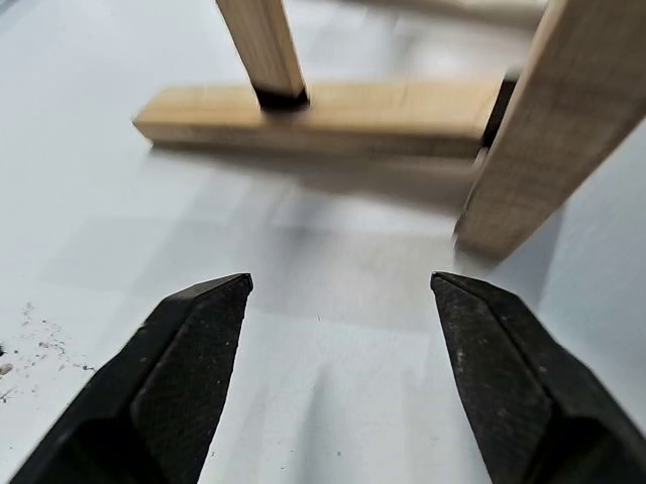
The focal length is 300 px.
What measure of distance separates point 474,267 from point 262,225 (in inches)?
4.14

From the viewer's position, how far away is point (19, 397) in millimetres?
148

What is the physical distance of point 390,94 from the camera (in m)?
0.150

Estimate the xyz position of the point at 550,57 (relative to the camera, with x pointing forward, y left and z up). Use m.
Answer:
(0.068, -0.049, 0.045)

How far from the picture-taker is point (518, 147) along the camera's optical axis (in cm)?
8.9

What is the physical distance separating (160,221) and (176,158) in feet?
0.166

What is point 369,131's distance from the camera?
0.148m

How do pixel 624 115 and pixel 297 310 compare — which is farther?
pixel 297 310

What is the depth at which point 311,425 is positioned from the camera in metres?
0.114

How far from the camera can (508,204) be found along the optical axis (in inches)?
4.23

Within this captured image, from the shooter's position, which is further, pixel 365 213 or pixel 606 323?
pixel 365 213

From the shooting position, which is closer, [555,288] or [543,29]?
[543,29]

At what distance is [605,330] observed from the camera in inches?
4.27

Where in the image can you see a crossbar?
[263, 44]

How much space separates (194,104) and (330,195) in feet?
0.368

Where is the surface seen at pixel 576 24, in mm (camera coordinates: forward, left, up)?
(60, -50, 48)

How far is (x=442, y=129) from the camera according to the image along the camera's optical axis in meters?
0.133

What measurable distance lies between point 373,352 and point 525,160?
0.083 metres
